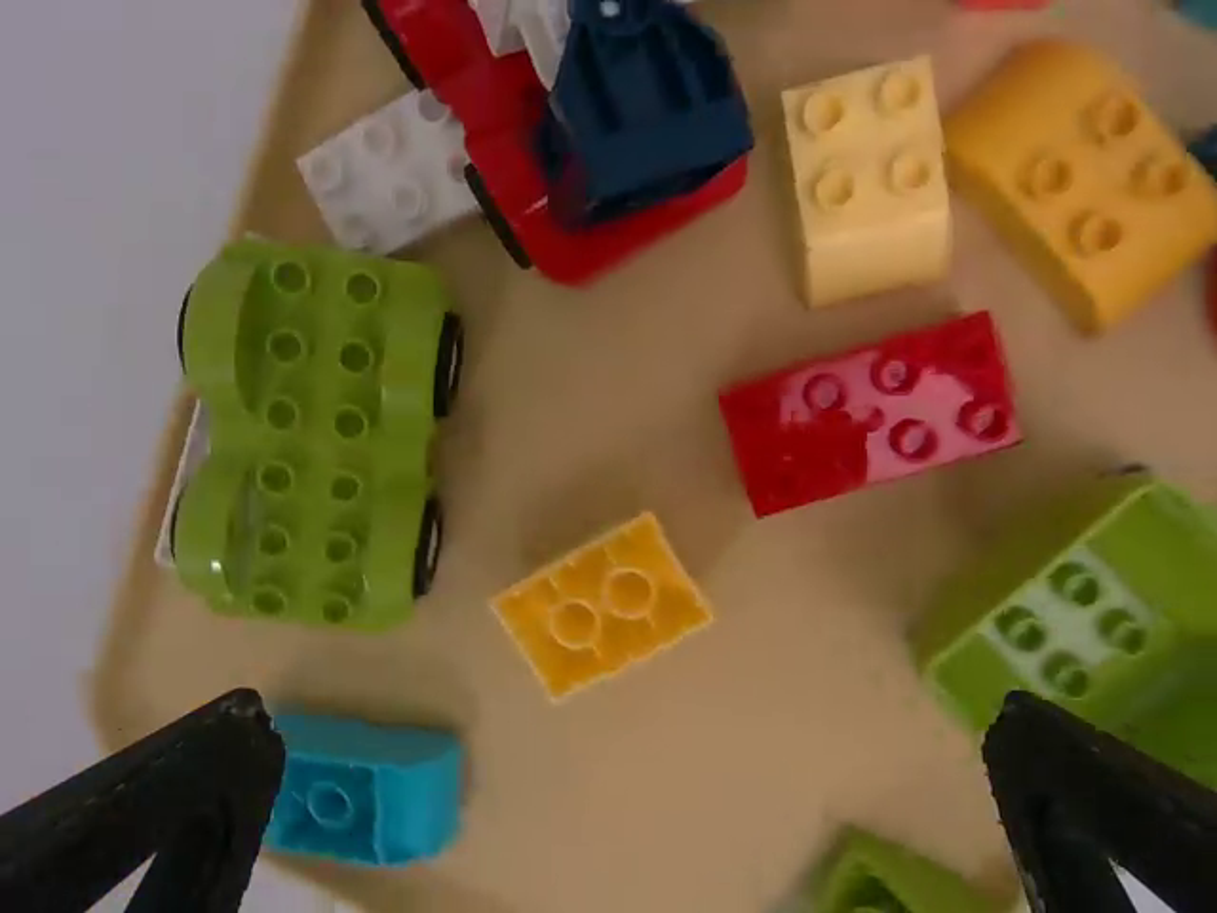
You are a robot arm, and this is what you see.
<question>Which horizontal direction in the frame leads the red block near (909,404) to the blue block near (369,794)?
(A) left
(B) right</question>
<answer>A</answer>
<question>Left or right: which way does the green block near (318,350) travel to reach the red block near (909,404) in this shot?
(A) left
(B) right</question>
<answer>B</answer>
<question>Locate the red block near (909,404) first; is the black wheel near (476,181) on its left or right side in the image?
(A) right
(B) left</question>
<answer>B</answer>
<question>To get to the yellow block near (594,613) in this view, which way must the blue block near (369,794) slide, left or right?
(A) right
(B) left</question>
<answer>A</answer>
